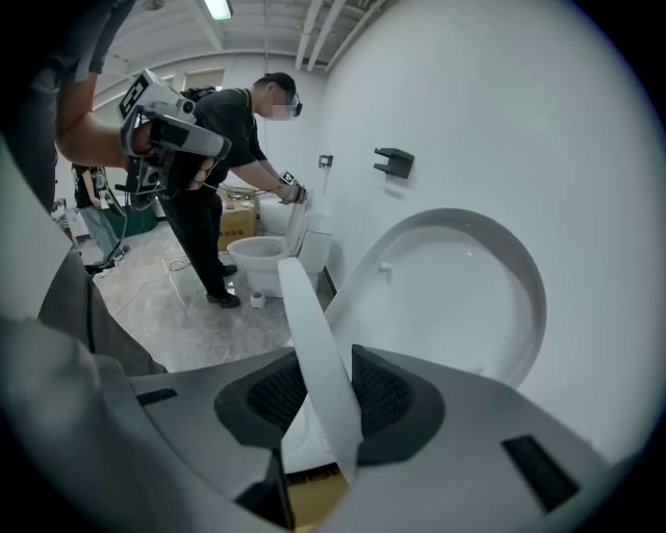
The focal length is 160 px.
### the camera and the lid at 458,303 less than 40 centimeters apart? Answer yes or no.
Yes

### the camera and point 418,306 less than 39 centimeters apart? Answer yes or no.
Yes

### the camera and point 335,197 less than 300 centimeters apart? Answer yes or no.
Yes

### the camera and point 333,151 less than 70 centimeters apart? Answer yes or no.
No

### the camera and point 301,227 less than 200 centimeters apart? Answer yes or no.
Yes

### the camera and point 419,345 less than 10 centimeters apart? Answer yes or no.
No

